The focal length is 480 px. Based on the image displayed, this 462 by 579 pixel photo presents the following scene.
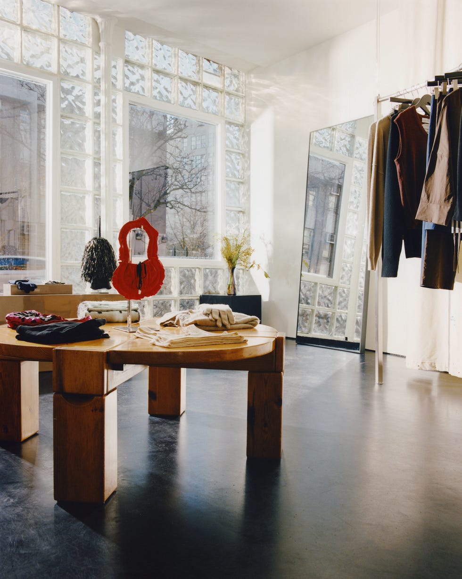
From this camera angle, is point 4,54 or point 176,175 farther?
point 176,175

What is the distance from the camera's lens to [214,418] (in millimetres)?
2676

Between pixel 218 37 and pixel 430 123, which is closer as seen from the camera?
pixel 430 123

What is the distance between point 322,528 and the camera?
1.54 metres

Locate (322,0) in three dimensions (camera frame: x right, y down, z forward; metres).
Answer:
(0.88, -2.77, 4.59)

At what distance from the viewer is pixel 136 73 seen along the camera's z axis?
530cm

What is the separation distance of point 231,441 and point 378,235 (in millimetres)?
1858

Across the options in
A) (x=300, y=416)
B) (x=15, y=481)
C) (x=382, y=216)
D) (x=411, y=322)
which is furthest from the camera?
(x=411, y=322)

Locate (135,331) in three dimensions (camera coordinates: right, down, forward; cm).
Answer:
(-43, 19, 216)

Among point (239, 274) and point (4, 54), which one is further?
point (239, 274)

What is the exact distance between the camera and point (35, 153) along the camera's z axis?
4.60 m

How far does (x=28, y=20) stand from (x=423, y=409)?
15.4 feet

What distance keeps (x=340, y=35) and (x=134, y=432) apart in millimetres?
4829

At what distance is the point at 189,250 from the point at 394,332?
261 centimetres

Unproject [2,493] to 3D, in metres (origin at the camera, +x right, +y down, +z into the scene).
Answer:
(-0.84, 0.75, 1.76)

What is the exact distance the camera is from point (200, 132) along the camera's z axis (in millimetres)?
5988

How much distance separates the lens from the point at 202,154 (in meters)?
6.05

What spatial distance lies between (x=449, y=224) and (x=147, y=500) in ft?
7.20

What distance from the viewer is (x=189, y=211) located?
19.5 feet

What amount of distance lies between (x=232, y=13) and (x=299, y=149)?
5.35 ft

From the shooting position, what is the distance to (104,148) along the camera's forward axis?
192 inches

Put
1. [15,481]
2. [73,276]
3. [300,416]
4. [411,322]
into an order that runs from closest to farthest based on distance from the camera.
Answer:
[15,481] < [300,416] < [411,322] < [73,276]

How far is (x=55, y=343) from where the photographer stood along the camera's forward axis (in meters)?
1.78
